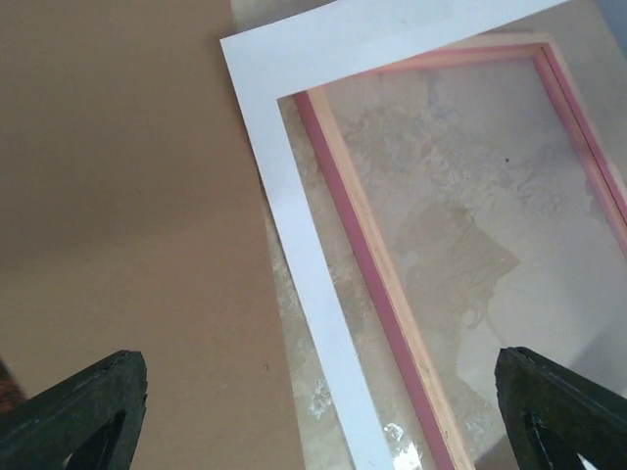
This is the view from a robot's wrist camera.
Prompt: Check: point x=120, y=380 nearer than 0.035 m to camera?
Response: Nope.

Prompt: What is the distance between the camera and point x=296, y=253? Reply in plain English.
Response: Point x=296, y=253 has a depth from the camera of 0.261 m.

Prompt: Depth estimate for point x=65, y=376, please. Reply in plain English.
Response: The camera depth at point x=65, y=376 is 0.193 m.

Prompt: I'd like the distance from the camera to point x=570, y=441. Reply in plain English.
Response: Point x=570, y=441 appears at a camera distance of 0.069 m.

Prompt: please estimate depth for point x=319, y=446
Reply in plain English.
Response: The estimated depth of point x=319, y=446 from the camera is 0.235 m.

